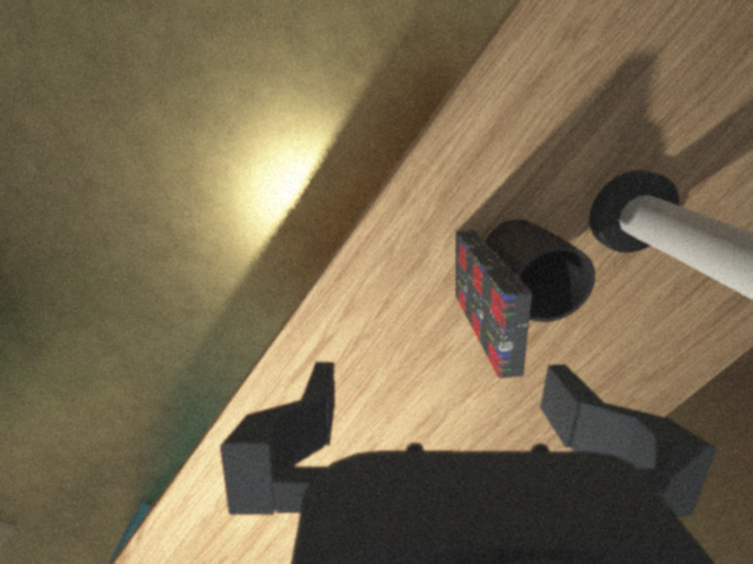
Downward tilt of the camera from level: 64 degrees
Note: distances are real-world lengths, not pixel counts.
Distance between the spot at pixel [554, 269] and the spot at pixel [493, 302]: 14 centimetres
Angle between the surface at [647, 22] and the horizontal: 0 degrees
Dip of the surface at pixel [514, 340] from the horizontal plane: 0 degrees
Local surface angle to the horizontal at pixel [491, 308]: 90 degrees
